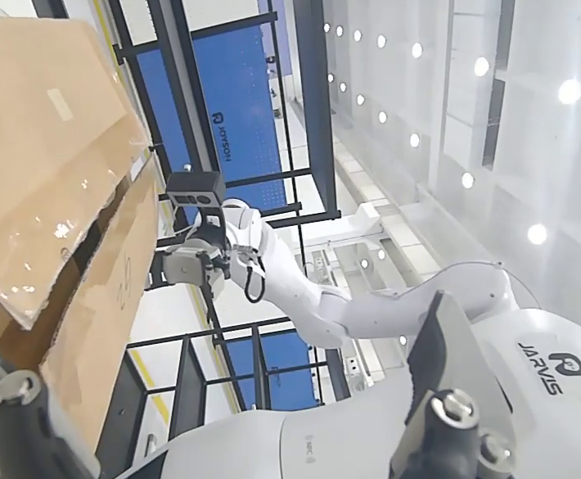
> Report the depth difference of the point at (551, 10) with respect to the point at (132, 440).
3.01 m
> Which object has the greater depth, the point at (373, 254) or the point at (312, 119)?
The point at (373, 254)
> Is the point at (123, 404) less than 0.8 m out from the lens? Reply YES or NO.
NO
> How far back from the lens is the point at (486, 74)?
5.40 m
> dist the point at (551, 10) to the point at (123, 404)?
5.76 m
> Quick check: how far is the point at (486, 74) from the point at (448, 10)?
1.02 m
